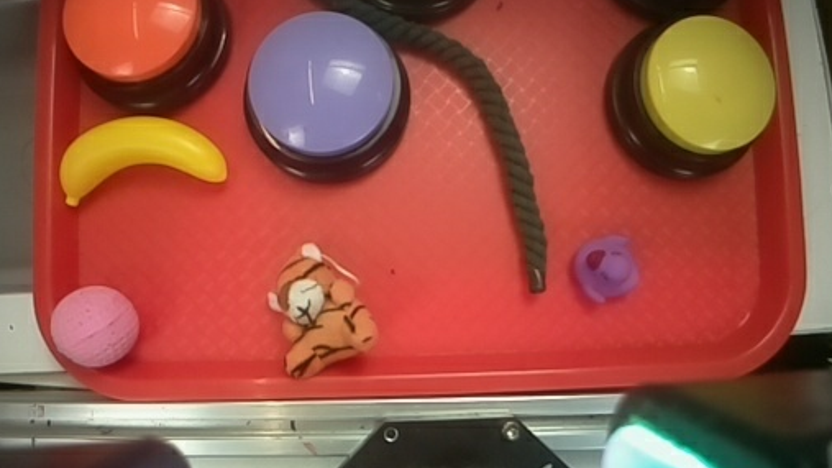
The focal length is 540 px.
[request] Find the distance between the tiny purple rubber duck and the camera.
[reply] 0.282 metres.
[request] Find the distance between the pink dimpled ball and the camera.
[reply] 0.272 metres.
[request] Find the distance between the purple-blue domed button seen at <327, 87> and the camera.
[reply] 0.265 metres.
[request] Find the distance between the orange domed button seen at <140, 17> and the camera.
[reply] 0.267 metres.
[request] Find the distance between the red plastic tray and the camera.
[reply] 0.299 metres.
[request] Find the distance between the small orange striped plush tiger and the camera.
[reply] 0.271 metres.
[request] Planning a pinch grasp: is the tiny purple rubber duck narrower than the 0.052 metres finger gap?
[reply] Yes.
